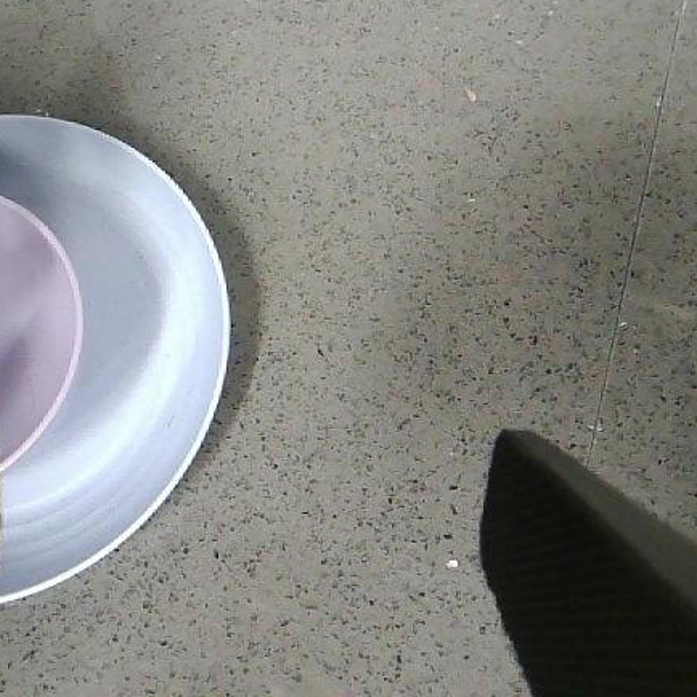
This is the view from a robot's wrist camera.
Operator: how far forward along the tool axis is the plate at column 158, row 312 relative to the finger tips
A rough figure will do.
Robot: 243 millimeters
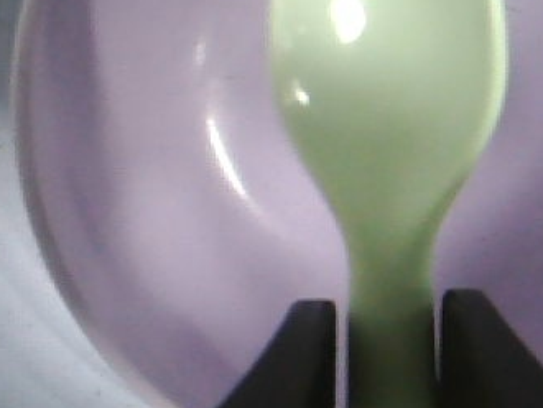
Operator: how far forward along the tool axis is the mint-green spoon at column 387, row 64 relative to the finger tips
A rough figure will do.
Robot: 14 millimeters
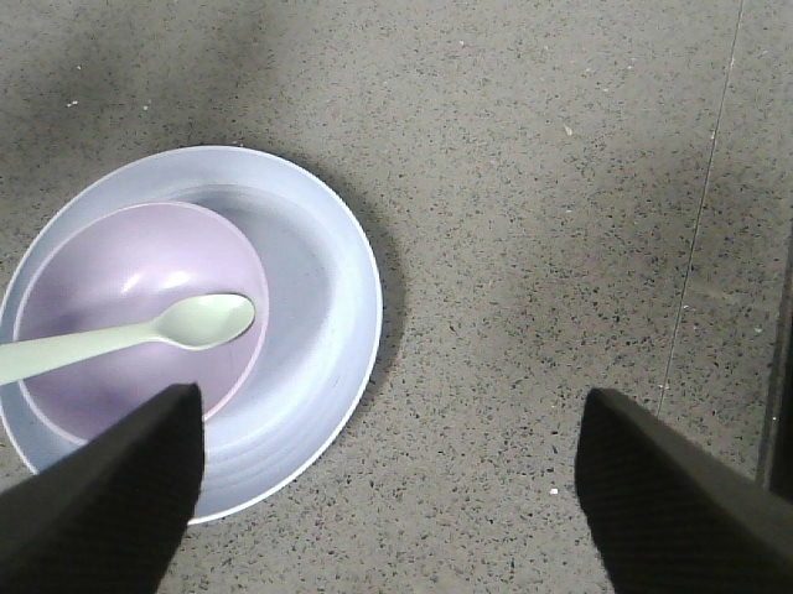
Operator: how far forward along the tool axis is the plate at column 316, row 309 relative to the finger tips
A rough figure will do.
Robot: 239 millimeters
